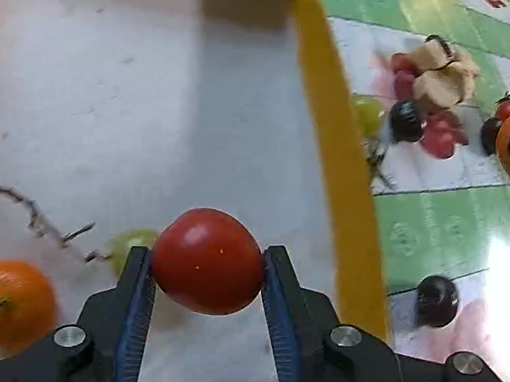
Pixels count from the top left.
Operator: How wide does the hand have to open to take the red tomato at (206, 261)? Use centimeters. Return JSON.
Robot: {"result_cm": 3.1}
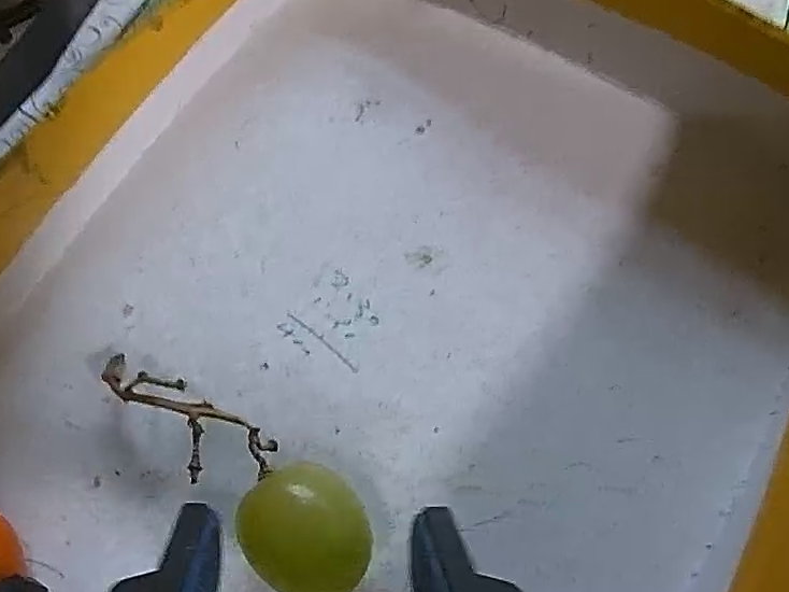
Operator: How wide does the hand have to open to take the green grape at (301, 523)? Use centimeters. Return JSON.
Robot: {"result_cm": 2.3}
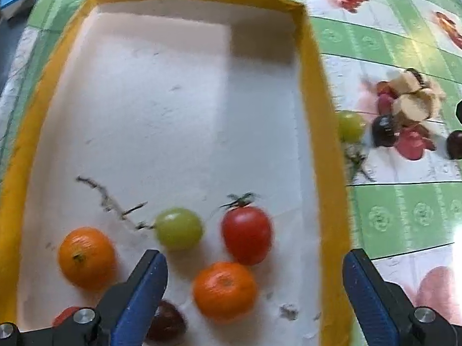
Operator: How wide does the hand have to open to take the green tomato at (177, 226)? Use centimeters. Return JSON.
Robot: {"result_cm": 2.7}
